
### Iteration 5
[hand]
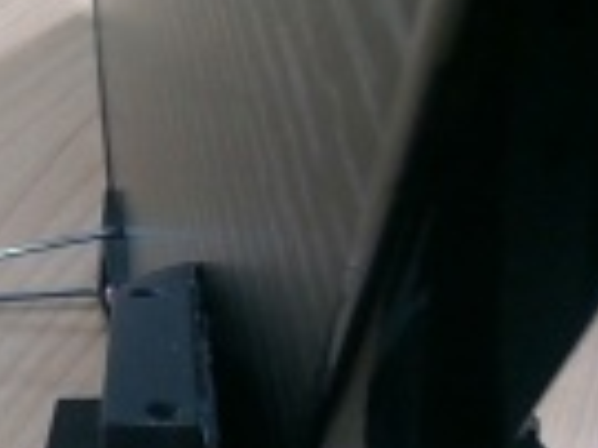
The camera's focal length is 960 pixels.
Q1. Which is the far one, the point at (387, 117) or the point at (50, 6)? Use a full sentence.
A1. Of the two, the point at (387, 117) and the point at (50, 6), the farther is the point at (50, 6).


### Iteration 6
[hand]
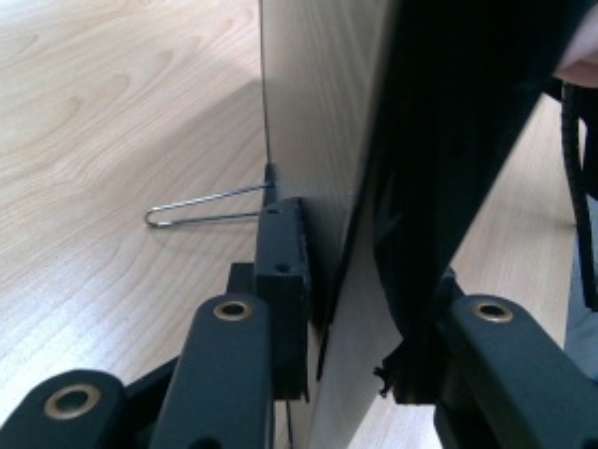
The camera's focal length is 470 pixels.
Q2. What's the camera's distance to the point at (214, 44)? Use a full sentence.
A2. Relative to the camera, the point at (214, 44) sits at a depth of 37.9 cm.

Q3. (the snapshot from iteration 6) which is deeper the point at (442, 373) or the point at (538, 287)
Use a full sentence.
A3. Of the pair the point at (442, 373) and the point at (538, 287), the one farther out is the point at (538, 287).


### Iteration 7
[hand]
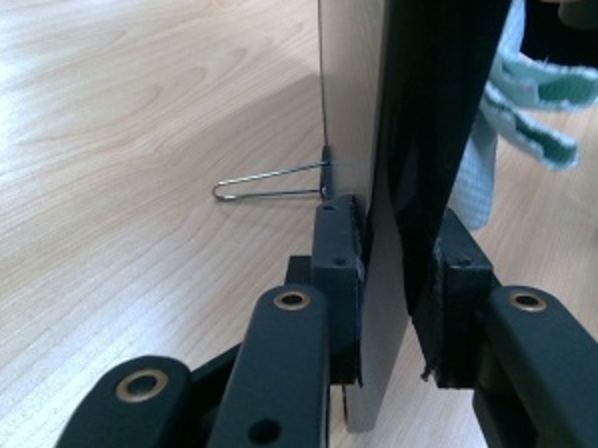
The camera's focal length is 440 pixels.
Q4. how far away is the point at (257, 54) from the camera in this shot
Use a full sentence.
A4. The image puts the point at (257, 54) at a depth of 37.1 cm.

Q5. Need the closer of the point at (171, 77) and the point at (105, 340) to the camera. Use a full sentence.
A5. When the point at (171, 77) and the point at (105, 340) are compared by distance to the camera, the closer is the point at (105, 340).

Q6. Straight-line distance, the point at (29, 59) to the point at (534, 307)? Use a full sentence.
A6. The actual distance between the point at (29, 59) and the point at (534, 307) is close to 33.8 cm.


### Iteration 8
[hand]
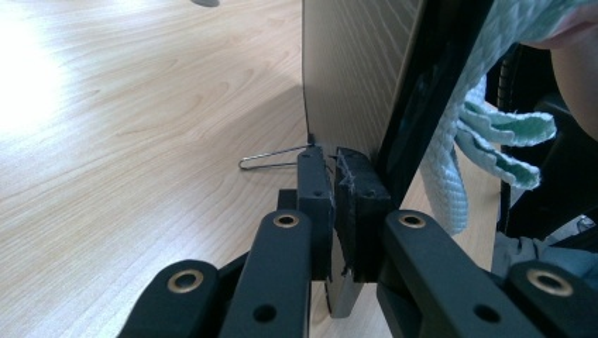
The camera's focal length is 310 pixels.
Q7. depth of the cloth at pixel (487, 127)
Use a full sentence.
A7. The cloth at pixel (487, 127) appears at a camera distance of 11.3 cm.

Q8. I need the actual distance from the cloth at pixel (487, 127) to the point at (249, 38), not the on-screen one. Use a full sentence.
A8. A string stretched from the cloth at pixel (487, 127) to the point at (249, 38) would measure 39.7 cm.

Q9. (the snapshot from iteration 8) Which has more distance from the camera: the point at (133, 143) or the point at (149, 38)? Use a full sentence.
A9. Of the point at (149, 38) and the point at (133, 143), the camera is farther from the point at (149, 38).

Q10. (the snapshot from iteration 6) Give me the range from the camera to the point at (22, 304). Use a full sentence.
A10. The estimated depth of the point at (22, 304) from the camera is 20.5 cm.


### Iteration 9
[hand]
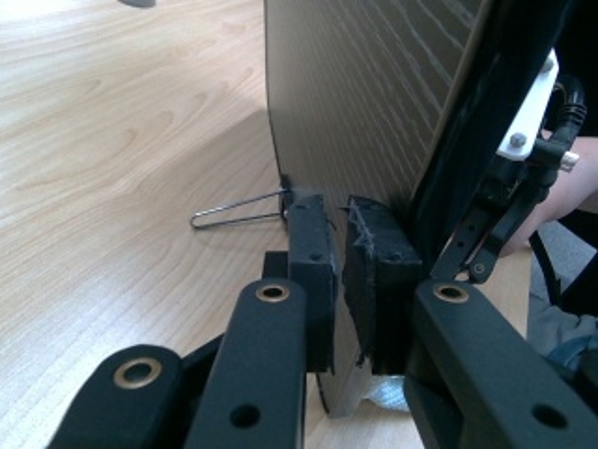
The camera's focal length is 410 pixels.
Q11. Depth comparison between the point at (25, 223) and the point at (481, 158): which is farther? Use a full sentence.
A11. Comparing the point at (25, 223) with the point at (481, 158), the object at greater depth is the point at (25, 223).

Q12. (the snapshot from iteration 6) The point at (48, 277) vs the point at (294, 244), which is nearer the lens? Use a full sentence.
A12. The point at (48, 277) and the point at (294, 244) differ in depth, and the closer of them is the point at (294, 244).

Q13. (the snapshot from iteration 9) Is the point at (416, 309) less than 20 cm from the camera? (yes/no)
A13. yes


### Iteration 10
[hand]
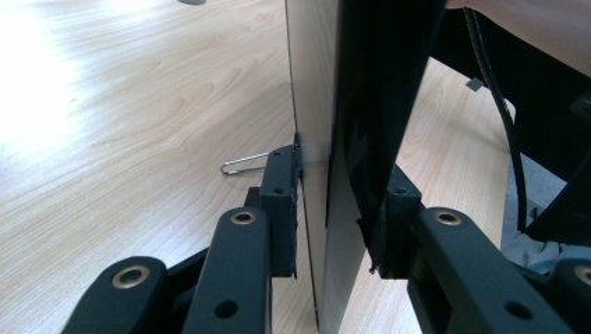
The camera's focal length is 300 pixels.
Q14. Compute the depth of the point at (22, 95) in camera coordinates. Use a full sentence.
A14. The range from the camera to the point at (22, 95) is 26.5 cm.

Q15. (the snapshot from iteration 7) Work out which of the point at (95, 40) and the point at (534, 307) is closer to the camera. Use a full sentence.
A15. Between the point at (95, 40) and the point at (534, 307), the one more in the foreground is the point at (534, 307).

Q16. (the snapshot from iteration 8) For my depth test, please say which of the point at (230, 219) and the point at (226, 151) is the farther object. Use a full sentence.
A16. Between the point at (226, 151) and the point at (230, 219), the one that lies farther from the camera is the point at (226, 151).

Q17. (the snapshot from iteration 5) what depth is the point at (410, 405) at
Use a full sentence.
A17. The point at (410, 405) has a depth from the camera of 6.6 cm.

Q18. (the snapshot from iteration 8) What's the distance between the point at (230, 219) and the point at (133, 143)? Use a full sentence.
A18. Measured in 3D, the distance from the point at (230, 219) to the point at (133, 143) is 11.0 cm.

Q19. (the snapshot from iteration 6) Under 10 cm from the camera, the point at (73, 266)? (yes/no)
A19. no

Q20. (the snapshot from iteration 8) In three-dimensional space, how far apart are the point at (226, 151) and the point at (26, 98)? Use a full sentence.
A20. The point at (26, 98) lies at a distance from the point at (226, 151) of about 17.5 cm.

